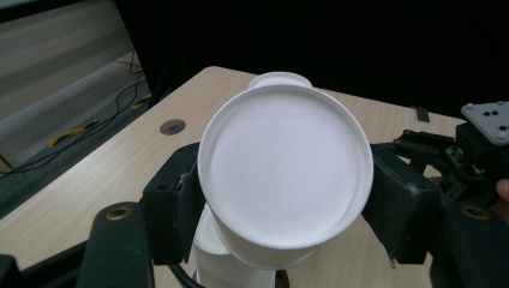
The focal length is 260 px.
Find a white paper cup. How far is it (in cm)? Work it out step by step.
Pixel: (285, 159)
Opposite edges: (225, 105), (335, 235)
Size in the image = sqrt((335 - 225)**2 + (235 - 105)**2) = 170 px
Real size ~ 5.1 cm
Distance = focal length * real size / size in the image = 260 * 5.1 / 170 = 7.8 cm
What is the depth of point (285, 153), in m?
0.08
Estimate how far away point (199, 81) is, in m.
0.64
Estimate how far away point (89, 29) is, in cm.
153.9
